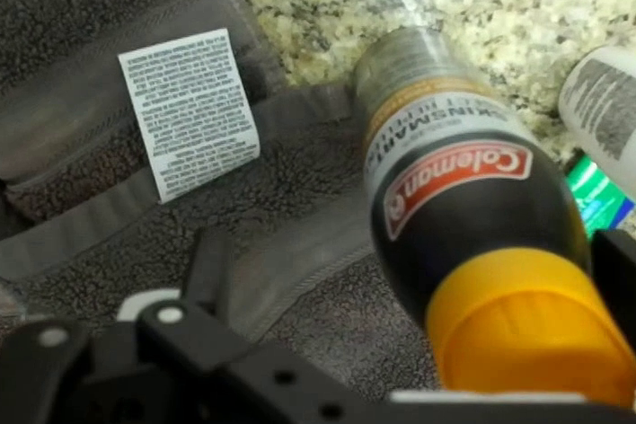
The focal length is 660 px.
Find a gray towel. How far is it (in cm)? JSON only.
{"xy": [65, 107], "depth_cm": 26.8}
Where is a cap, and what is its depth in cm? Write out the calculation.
Pixel: (532, 322)
Edge pixels: (427, 312), (621, 332)
Size in pixels = √((621 - 427)² + (332 - 312)²) = 195 px
Physical size ≈ 3.5 cm
Depth = focal length · physical size / size in pixels = 660 · 3.5 / 195 = 11.8 cm
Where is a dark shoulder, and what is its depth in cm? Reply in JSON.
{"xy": [446, 251], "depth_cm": 14.0}
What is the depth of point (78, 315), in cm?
25.3
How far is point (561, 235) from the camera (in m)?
0.141
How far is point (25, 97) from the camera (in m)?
0.264
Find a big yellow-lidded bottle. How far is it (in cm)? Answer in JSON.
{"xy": [478, 214], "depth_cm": 14.2}
